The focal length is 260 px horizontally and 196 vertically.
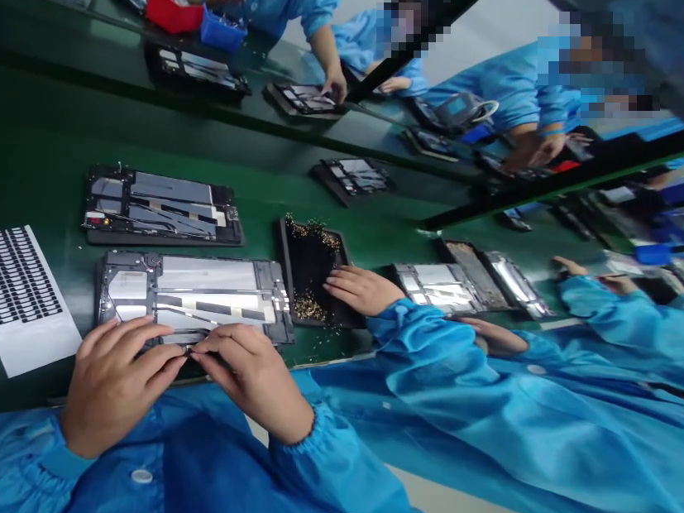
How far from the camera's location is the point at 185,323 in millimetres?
253

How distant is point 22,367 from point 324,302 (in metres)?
0.43

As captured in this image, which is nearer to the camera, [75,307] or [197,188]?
[75,307]

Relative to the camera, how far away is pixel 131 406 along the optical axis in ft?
0.52

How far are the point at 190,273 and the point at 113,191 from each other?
202 mm

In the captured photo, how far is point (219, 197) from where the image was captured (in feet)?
1.37

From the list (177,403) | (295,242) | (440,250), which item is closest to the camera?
(177,403)

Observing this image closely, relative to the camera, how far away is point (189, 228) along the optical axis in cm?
34.8

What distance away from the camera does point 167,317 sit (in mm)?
240

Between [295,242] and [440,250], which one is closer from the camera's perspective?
[295,242]

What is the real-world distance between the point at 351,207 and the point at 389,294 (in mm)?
346

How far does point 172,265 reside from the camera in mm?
268

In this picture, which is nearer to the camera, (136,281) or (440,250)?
(136,281)

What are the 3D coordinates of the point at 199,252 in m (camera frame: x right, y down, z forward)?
(-0.189, -0.009, 0.351)

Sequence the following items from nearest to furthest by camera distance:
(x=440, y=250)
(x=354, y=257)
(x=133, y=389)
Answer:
1. (x=133, y=389)
2. (x=354, y=257)
3. (x=440, y=250)

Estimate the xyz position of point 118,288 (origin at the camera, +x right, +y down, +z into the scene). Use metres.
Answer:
(-0.217, 0.048, 0.211)

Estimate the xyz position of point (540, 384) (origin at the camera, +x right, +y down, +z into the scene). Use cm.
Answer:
(20.0, 19.8, 45.9)

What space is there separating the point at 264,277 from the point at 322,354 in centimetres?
18.8

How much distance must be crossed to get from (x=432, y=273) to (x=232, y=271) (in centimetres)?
53.6

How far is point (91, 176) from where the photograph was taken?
10.32 inches

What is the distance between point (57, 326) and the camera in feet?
0.58

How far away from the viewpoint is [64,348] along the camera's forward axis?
176 mm

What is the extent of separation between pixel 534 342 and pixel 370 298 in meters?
0.44
